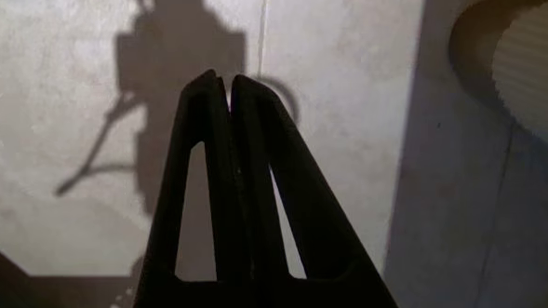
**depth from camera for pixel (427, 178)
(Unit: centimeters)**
Its depth is about 75.7 cm.

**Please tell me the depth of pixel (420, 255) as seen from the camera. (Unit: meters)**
Close to 0.790 m.

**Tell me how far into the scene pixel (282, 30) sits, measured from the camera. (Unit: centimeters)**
About 66.1 cm.

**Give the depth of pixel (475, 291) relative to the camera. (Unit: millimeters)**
Somewhere near 824 mm.

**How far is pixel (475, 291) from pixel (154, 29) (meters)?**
Around 0.528 m, point to point.

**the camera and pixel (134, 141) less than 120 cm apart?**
yes

